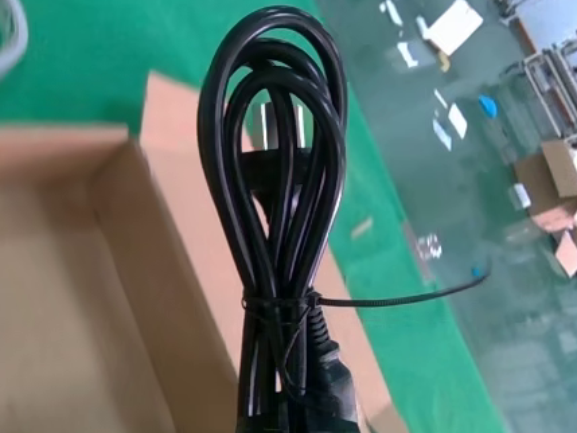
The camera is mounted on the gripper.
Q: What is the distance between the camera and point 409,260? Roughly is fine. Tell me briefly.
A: Along the camera's viewing axis, point 409,260 is 603 mm out.
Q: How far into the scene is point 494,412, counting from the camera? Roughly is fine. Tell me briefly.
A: From the viewpoint of this photo, point 494,412 is 613 mm away.
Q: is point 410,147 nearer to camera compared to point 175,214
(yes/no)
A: No
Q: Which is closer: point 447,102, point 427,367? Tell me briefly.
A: Checking point 447,102 against point 427,367, the one with less depth is point 427,367.
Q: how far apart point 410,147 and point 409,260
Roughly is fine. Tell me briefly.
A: Point 409,260 lies at a distance from point 410,147 of about 2478 mm.
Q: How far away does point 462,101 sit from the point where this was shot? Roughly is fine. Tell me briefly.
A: The camera is separated from point 462,101 by 4055 mm.
